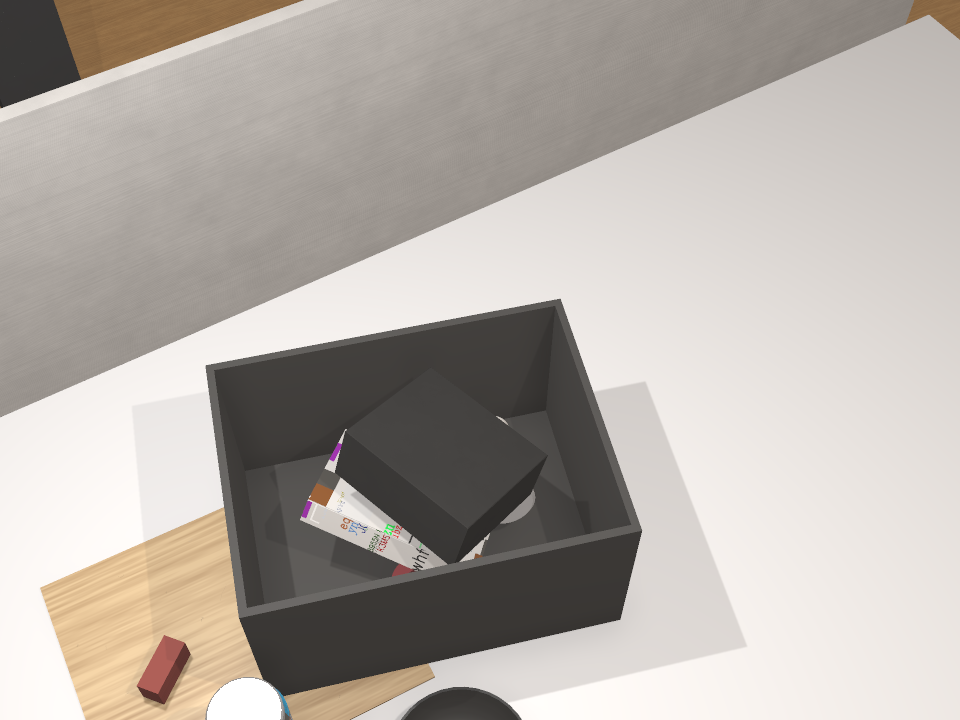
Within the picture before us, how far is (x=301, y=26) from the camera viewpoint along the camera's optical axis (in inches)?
54.88

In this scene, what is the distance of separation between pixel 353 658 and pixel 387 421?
0.255 meters

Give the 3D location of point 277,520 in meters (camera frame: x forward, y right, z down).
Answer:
(1.451, -0.242, 0.192)

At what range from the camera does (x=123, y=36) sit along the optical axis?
3.384 meters

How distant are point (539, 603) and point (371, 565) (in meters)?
0.230

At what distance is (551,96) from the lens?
172.0 centimetres

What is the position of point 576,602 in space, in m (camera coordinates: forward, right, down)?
(1.311, 0.104, 0.262)

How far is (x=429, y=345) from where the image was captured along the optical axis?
1.369 m

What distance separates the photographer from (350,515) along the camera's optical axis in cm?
132.2

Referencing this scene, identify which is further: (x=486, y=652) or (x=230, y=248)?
(x=230, y=248)

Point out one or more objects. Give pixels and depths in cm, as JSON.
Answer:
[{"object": "box", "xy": [439, 465], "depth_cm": 126.1}]

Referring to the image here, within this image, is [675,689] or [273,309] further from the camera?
[273,309]

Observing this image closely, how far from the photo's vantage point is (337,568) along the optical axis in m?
1.415

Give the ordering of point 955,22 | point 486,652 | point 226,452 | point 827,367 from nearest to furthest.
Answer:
point 226,452
point 486,652
point 827,367
point 955,22

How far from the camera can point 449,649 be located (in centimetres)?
133.4

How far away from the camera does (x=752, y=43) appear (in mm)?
1880

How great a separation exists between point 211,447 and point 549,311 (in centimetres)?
46.8

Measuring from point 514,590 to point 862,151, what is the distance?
3.139ft
